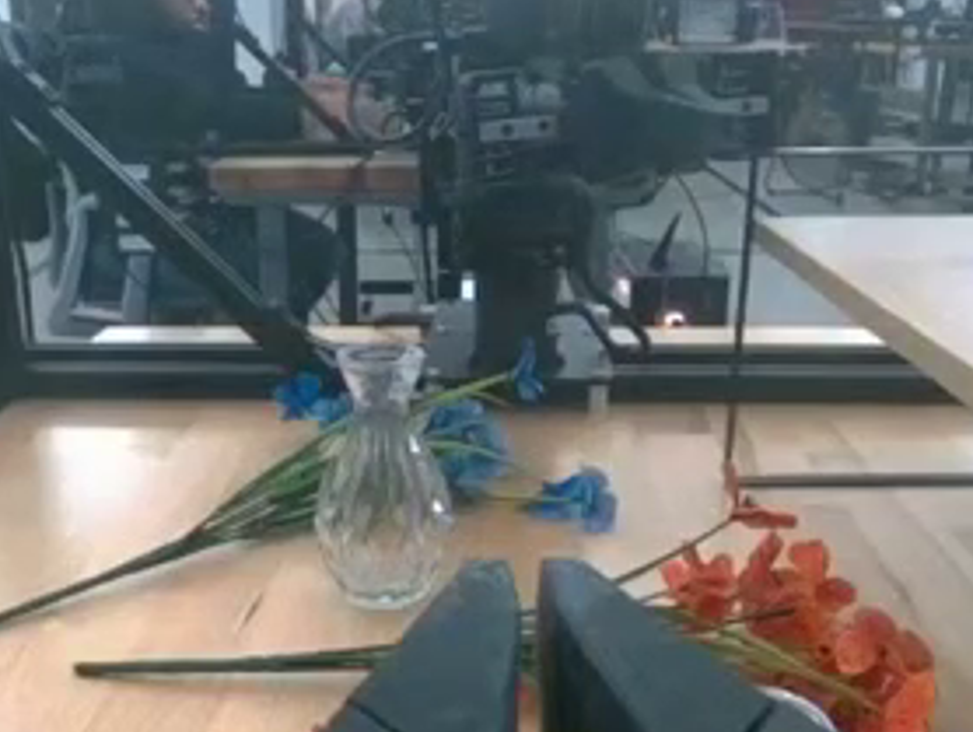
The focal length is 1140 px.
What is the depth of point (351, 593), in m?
0.501
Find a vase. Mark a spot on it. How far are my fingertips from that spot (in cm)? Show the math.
Where the fingertips would meet: at (537, 618), depth ≈ 10.9 cm
Vase: at (386, 506), depth ≈ 48.8 cm
Forward = object depth - fingertip depth = 48.8 - 10.9 = 37.9 cm
Right of the fingertips ≈ -2.8 cm
Down from the fingertips ≈ 1.6 cm
Straight-line distance = √(forward² + right² + down²) = √(37.9² + (-2.8)² + 1.6²) = 38.0 cm
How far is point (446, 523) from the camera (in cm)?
49.8
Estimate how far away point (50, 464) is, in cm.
66.5
